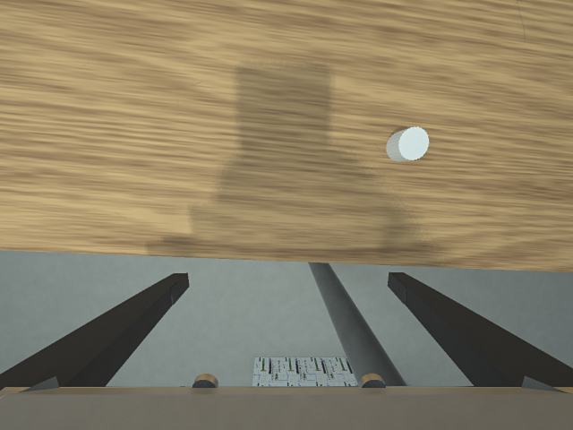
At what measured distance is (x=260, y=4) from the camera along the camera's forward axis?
0.092m

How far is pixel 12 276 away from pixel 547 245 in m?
1.845

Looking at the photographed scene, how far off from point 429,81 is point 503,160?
2.59 inches

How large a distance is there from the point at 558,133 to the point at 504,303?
181.5 centimetres

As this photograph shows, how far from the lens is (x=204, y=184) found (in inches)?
4.19

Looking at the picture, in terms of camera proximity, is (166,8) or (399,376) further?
(399,376)

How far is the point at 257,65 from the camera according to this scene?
97 mm

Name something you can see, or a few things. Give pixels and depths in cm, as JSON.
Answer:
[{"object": "cap", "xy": [407, 144], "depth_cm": 9.9}]

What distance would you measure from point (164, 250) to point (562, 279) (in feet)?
7.266

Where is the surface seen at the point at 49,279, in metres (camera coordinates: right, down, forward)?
(-1.246, 0.337, 1.037)

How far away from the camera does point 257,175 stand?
0.352 feet

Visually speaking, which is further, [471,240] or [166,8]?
[471,240]

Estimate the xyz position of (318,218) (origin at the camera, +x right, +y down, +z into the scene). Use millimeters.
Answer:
(18, 2, 115)

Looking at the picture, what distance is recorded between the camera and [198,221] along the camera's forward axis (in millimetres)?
110

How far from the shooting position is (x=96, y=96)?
0.095 metres

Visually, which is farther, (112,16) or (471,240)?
(471,240)

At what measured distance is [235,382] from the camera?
125.0cm

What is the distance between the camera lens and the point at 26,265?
1015 millimetres
